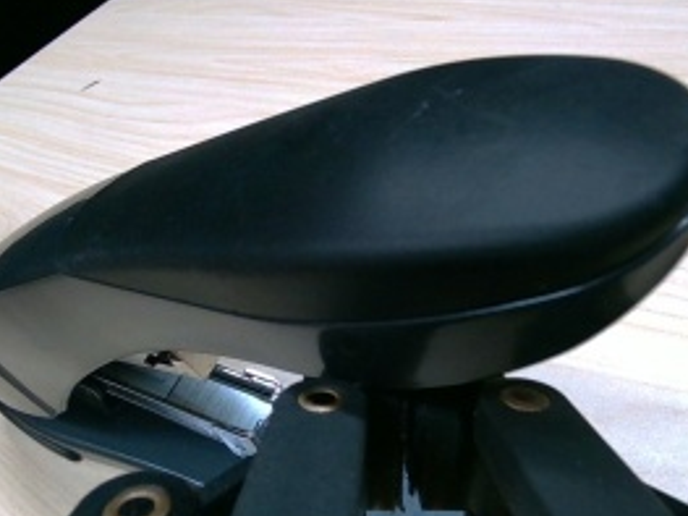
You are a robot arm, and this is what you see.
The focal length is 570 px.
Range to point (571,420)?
Approximately 69 millimeters.

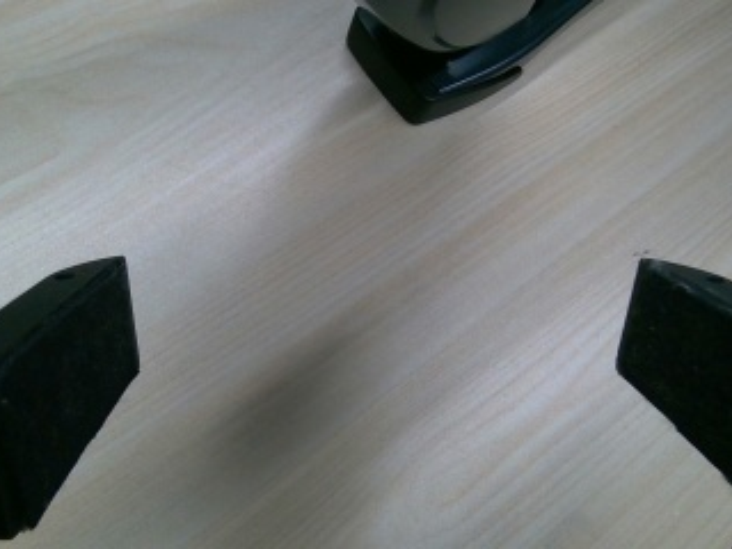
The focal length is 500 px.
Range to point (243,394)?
Approximately 150 millimeters.

